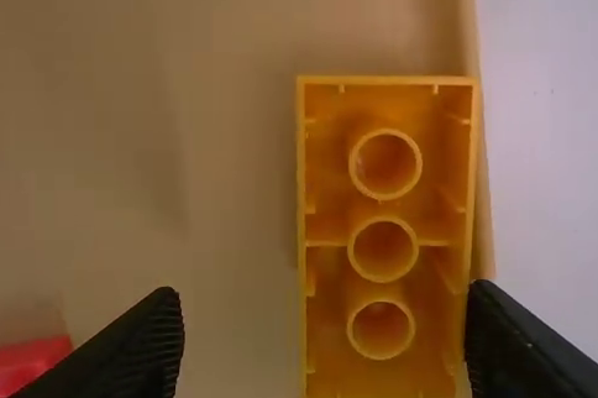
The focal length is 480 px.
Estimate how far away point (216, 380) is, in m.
0.120
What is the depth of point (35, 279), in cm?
11.5
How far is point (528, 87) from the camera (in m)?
0.109
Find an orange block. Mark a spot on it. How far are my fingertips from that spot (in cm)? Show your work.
Where the fingertips would meet: pixel (324, 310), depth ≈ 9.5 cm
Orange block: pixel (384, 381), depth ≈ 9.5 cm
Forward = object depth - fingertip depth = 9.5 - 9.5 = 0.0 cm
Right of the fingertips ≈ 1.2 cm
Down from the fingertips ≈ 1.4 cm
Straight-line distance = sqrt(forward^2 + right^2 + down^2) = sqrt(0.0^2 + 1.2^2 + 1.4^2) = 1.8 cm
